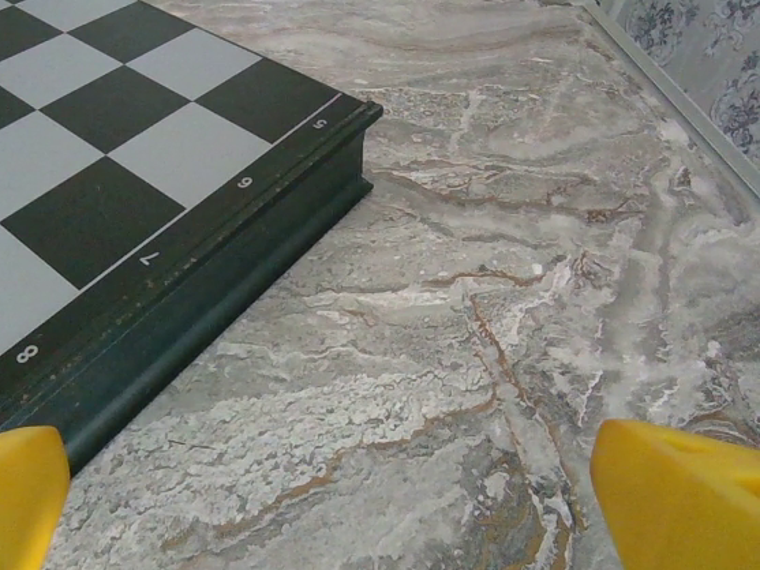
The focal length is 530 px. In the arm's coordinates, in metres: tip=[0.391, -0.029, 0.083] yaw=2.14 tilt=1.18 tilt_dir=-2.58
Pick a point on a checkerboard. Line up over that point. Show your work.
Checkerboard: pixel (79, 135)
Spot straight below the gripper: (326, 547)
Offset right in the picture: about -0.085 m
Offset up in the picture: about 0.118 m
Picture right, in the arm's axes = (cos(yaw), sin(yaw)) = (cos(2.14), sin(2.14)) = (-0.539, 0.842)
Picture up, in the arm's axes = (-sin(yaw), cos(yaw)) = (-0.842, -0.539)
Move = offset right * picture right + offset up * picture up = -0.085 * (-0.539, 0.842) + 0.118 * (-0.842, -0.539) = (-0.054, -0.135) m
New position = tip + move = (0.391, -0.029) + (-0.054, -0.135) = (0.337, -0.164) m
Distance to move = sqrt((-0.054)^2 + (-0.135)^2) = 0.145 m
Lined up before the move (within 0.02 m)? 0.145 >= 0.02, so no
